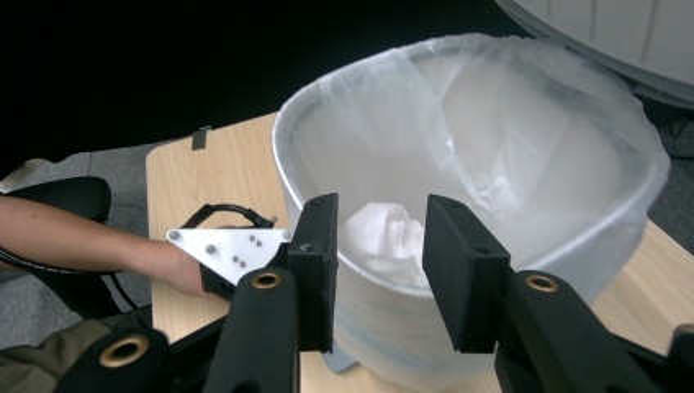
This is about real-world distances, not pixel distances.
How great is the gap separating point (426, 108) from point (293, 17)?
3.340ft

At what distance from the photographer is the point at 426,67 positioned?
27.3cm

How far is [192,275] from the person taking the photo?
1.135 ft

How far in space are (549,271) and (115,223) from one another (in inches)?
57.83

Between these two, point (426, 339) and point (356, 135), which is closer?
point (426, 339)

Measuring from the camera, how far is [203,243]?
26.8 cm

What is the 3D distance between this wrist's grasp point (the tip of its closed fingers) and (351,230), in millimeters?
173

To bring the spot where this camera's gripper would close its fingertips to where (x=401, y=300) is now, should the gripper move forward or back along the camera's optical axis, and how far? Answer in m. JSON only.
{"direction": "forward", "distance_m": 0.041}

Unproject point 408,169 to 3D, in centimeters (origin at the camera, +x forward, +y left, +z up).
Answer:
(30.5, -5.3, 2.3)

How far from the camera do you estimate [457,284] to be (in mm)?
78

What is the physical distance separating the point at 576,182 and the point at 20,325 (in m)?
1.479

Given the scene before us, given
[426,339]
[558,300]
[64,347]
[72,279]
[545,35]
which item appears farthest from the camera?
[72,279]

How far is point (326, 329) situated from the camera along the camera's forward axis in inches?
3.03

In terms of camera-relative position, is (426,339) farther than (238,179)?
No

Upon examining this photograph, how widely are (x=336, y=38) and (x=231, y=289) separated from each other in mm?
1120

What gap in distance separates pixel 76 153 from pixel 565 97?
1.479 m

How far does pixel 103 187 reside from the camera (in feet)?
1.569

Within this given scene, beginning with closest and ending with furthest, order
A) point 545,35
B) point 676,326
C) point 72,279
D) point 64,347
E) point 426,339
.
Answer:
point 426,339, point 545,35, point 676,326, point 64,347, point 72,279

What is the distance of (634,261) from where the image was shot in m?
0.409

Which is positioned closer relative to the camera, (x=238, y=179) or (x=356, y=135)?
(x=356, y=135)

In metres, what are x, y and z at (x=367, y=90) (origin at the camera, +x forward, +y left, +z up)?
(0.260, -0.015, 0.077)

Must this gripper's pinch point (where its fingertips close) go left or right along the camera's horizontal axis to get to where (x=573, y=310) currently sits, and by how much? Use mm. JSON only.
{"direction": "right", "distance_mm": 30}

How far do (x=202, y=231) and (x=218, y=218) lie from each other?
8.75 inches

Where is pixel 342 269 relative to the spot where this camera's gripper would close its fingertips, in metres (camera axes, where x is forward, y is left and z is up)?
(0.052, 0.011, -0.027)

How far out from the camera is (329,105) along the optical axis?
0.252 metres

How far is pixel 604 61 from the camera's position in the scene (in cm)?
21.1

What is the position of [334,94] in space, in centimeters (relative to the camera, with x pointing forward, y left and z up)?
(25.1, 0.8, 7.2)
